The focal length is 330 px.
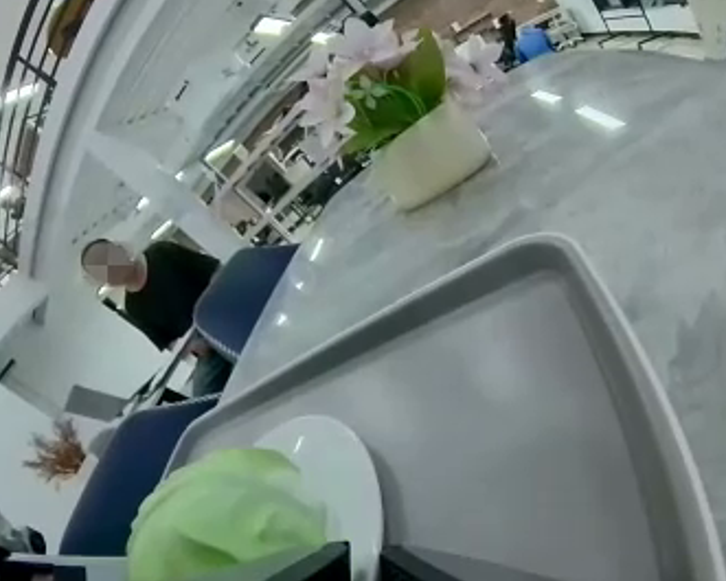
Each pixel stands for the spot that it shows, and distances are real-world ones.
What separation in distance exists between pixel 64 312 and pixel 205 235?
3561 millimetres

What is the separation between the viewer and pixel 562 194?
0.27m

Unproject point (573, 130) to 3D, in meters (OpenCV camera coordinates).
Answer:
(0.234, -0.196, 0.348)

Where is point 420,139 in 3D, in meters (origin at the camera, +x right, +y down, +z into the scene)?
(0.060, -0.166, 0.363)

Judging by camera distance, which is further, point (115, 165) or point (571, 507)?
point (115, 165)

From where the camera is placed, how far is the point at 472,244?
30.5 centimetres

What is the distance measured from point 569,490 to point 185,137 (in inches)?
234.83

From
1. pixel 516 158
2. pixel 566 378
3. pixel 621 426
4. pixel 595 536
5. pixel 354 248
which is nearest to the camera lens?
pixel 595 536

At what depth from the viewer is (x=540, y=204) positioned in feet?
0.93

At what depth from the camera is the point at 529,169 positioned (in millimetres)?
343

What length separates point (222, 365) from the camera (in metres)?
1.59

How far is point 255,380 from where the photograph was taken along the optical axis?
16.93 inches

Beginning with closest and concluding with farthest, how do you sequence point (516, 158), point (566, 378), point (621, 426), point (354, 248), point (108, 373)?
point (621, 426)
point (566, 378)
point (516, 158)
point (354, 248)
point (108, 373)

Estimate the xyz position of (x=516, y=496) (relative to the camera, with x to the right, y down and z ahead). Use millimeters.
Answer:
(67, 84, 113)

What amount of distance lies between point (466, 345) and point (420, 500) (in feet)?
0.32

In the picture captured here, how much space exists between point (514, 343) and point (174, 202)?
10.498ft

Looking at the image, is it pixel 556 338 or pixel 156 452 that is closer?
pixel 556 338

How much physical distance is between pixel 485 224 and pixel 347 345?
177 mm

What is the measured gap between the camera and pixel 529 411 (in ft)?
0.46

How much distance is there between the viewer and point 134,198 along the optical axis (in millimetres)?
4972

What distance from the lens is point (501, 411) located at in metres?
0.15

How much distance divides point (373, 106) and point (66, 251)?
5401 mm

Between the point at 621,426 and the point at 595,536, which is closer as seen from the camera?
the point at 595,536
